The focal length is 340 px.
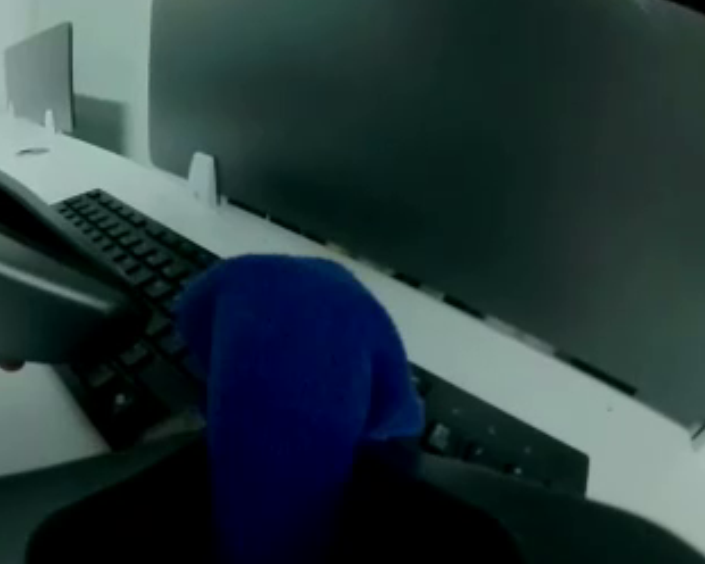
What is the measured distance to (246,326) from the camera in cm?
7.9

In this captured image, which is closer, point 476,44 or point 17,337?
point 17,337

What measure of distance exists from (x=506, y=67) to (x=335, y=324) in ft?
0.704

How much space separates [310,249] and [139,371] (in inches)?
8.48

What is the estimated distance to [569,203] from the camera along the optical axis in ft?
0.693

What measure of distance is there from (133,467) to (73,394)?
0.105m

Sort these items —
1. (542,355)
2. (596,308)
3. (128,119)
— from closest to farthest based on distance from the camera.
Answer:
(596,308), (542,355), (128,119)

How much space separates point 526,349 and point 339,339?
237 mm

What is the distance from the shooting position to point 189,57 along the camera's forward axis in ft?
1.024

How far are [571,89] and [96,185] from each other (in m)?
0.519

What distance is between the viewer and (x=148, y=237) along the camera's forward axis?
23.1 cm

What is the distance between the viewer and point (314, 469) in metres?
0.078

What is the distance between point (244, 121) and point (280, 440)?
322 millimetres

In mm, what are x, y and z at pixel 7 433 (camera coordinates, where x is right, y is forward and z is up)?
(-157, 104, -76)

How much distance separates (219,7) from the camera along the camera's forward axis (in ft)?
0.892

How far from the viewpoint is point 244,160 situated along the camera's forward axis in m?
0.331

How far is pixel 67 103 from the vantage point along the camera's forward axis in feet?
1.660

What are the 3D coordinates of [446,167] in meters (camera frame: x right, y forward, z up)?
(0.070, 0.242, 0.082)

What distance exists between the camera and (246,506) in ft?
0.241

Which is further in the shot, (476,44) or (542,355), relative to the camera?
(542,355)

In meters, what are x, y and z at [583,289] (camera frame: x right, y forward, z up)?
(0.162, 0.226, -0.006)

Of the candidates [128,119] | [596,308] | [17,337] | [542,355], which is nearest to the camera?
[17,337]
